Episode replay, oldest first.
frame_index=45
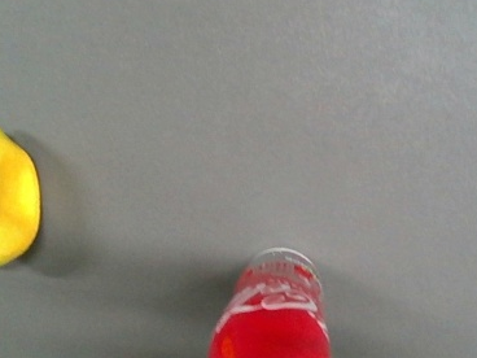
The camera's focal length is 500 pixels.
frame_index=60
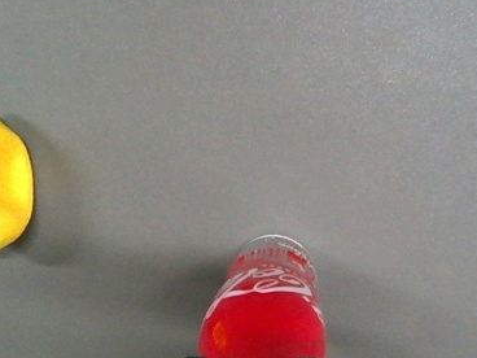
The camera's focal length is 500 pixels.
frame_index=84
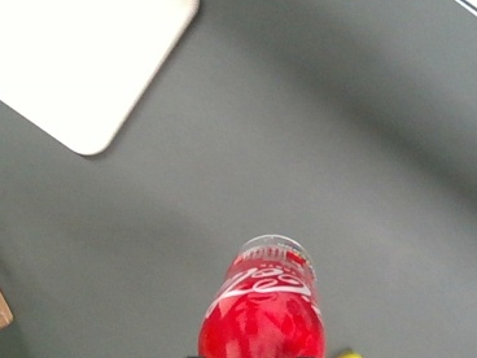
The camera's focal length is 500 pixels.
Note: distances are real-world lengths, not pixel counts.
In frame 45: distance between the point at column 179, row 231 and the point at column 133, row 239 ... 30 mm
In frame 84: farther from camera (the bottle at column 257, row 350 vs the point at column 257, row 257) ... the point at column 257, row 257
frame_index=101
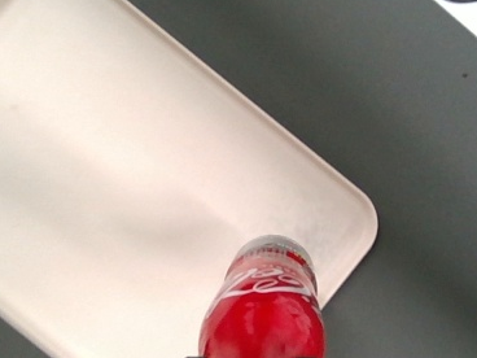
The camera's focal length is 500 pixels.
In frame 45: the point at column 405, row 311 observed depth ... 301 mm
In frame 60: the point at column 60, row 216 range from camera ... 313 mm
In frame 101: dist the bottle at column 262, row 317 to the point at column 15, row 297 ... 328 mm
